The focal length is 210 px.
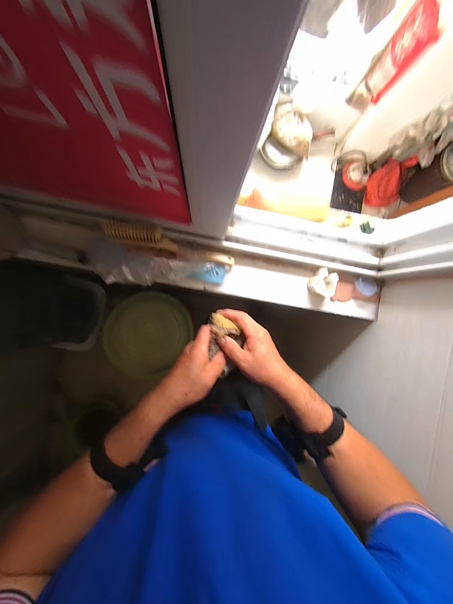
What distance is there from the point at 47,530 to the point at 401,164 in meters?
2.183

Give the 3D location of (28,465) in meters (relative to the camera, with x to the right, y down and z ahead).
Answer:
(-1.068, 0.881, 1.137)

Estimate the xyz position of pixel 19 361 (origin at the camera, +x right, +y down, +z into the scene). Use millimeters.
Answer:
(-999, 287, 1016)

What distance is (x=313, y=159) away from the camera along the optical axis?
155.1cm

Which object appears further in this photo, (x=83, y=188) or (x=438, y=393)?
(x=83, y=188)

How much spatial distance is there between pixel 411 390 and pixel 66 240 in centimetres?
73.1

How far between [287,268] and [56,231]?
487 mm

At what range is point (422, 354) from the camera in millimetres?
373

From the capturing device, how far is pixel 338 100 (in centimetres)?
128.3

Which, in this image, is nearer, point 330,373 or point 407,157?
point 330,373

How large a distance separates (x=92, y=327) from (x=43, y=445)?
819 mm

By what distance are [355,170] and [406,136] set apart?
303mm

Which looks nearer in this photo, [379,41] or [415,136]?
[379,41]

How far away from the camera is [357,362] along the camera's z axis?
1.694 feet

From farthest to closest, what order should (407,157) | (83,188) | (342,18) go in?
1. (407,157)
2. (342,18)
3. (83,188)

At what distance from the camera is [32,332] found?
104.2 centimetres

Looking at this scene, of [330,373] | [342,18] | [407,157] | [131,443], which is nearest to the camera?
[131,443]

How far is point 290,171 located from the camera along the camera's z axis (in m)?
1.451

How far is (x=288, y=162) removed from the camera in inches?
55.17

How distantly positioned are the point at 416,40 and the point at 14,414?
2.491 metres

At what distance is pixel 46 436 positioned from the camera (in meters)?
1.224

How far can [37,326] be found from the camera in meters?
1.054

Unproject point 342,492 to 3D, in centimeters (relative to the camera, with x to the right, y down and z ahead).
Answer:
(16.7, 27.3, 30.2)
